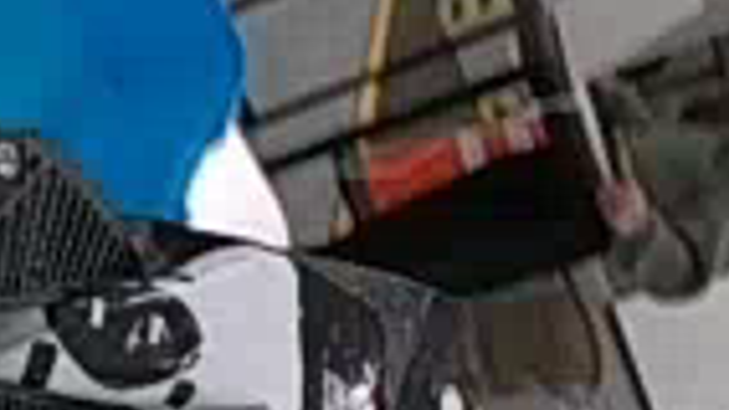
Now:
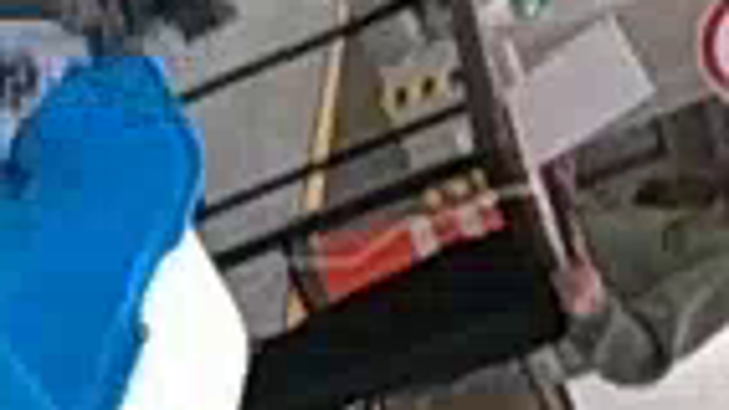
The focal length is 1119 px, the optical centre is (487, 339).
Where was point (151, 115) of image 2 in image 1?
[198, 16]
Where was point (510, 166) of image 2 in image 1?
[558, 83]
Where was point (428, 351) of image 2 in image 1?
[472, 262]
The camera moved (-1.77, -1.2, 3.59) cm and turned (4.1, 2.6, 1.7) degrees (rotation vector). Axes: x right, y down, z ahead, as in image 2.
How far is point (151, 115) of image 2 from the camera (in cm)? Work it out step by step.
Same point in image 1: (198, 16)
Lens distortion: small
Corrected for the turn = (198, 16) rotated by (-4.1, -2.6, -1.7) degrees = (140, 107)
Disparity in x = 140 - 151 = -11 px
Pixels from centre = 140 - 487 = -347 px
Depth = (focal length * move right - pixels from centre * move ahead) / disparity = (1119 * (-1.77) - (-347) * 3.59) / (-11) = (-1980.63 - (-1245.73)) / (-11) = -734.9 / (-11) = 66.8 cm
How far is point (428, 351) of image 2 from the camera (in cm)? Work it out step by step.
Same point in image 1: (472, 262)
Lens distortion: small
Corrected for the turn = (472, 262) rotated by (-4.1, -2.6, -1.7) degrees = (420, 343)
Disparity in x = 420 - 428 = -8 px, too small to triangulate
Depth by eye ≈ 206.4 cm
